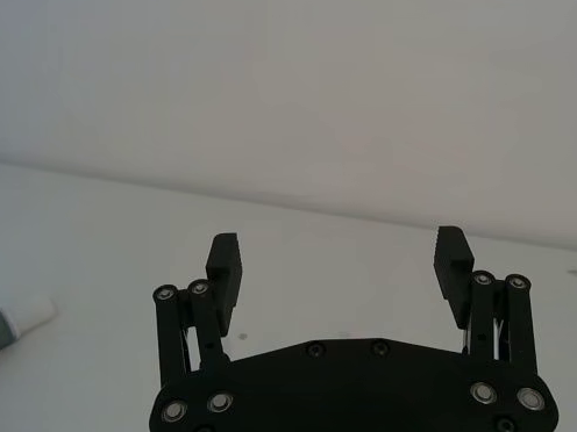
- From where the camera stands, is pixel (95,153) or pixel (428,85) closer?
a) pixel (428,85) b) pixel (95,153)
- a) pixel (428,85)
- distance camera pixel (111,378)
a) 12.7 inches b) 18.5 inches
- a) 12.7 inches
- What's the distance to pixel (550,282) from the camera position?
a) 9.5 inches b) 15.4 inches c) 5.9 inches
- b) 15.4 inches
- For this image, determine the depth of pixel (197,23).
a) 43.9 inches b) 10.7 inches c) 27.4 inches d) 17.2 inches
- d) 17.2 inches
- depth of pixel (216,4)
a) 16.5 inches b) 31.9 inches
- a) 16.5 inches
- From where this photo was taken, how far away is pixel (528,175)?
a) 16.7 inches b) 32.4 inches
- a) 16.7 inches
